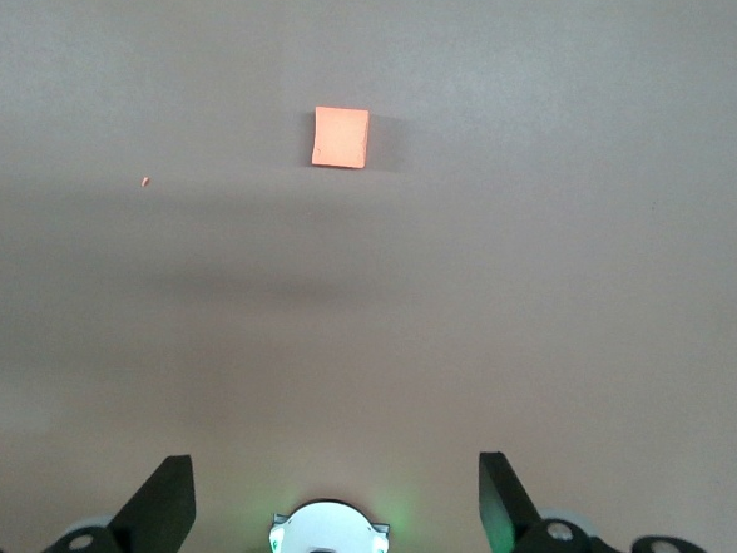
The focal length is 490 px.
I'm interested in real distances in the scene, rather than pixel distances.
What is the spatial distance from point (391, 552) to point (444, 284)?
46.7 centimetres

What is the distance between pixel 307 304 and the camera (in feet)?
2.194

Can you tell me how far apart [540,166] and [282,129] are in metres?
0.325

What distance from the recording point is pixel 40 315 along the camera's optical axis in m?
0.690

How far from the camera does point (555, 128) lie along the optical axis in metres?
0.591

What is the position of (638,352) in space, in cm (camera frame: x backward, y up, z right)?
(-66.8, -10.7, 37.6)

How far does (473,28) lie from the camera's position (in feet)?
1.849

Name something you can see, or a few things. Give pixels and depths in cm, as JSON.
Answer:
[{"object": "orange block", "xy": [341, 138], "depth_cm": 55.0}]

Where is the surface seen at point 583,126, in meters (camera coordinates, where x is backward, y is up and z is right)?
(-0.589, 0.183, 0.261)

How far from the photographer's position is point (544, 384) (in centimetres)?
68.8

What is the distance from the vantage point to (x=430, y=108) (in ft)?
1.940

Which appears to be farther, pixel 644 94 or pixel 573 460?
pixel 573 460

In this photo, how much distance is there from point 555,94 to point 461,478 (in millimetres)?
557

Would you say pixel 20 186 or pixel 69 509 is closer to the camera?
pixel 20 186

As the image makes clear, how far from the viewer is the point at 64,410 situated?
734 millimetres

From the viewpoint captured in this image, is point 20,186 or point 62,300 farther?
point 62,300

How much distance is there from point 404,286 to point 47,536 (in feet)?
2.442

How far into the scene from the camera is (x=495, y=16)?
55.9 cm
